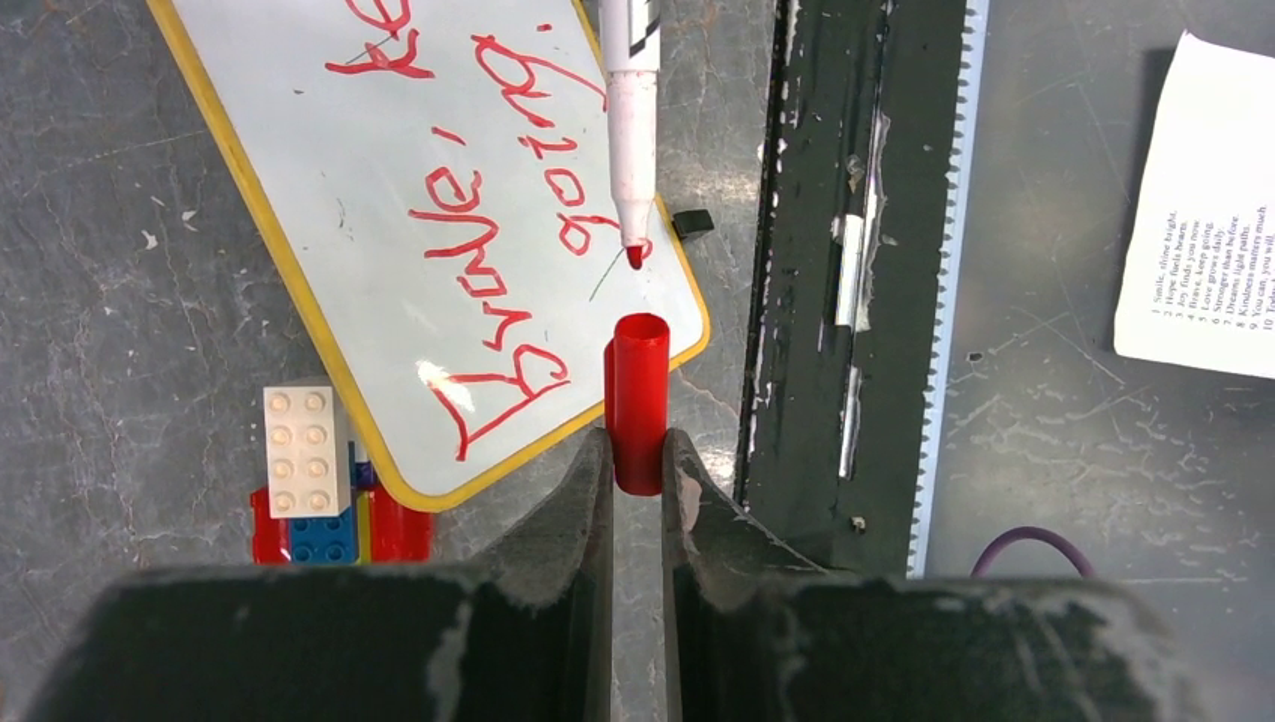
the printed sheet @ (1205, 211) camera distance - 43.2cm
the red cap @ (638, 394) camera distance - 13.1cm
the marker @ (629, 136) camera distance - 11.0cm
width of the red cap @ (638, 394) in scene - 1.3cm
